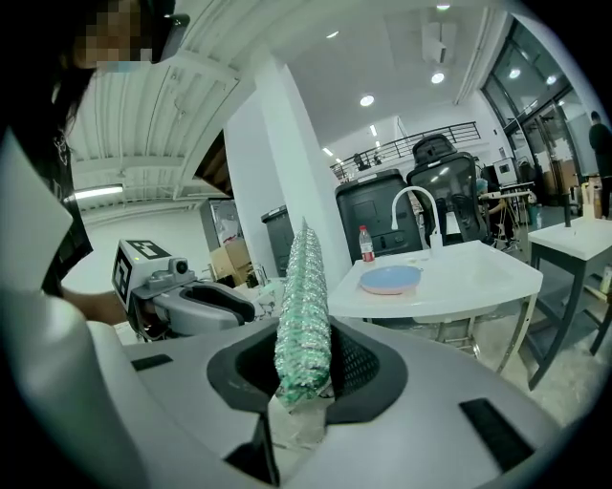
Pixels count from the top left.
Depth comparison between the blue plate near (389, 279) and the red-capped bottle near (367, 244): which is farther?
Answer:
The red-capped bottle
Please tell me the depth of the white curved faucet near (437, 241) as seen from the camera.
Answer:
21.4 inches
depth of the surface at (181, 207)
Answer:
114.8 inches
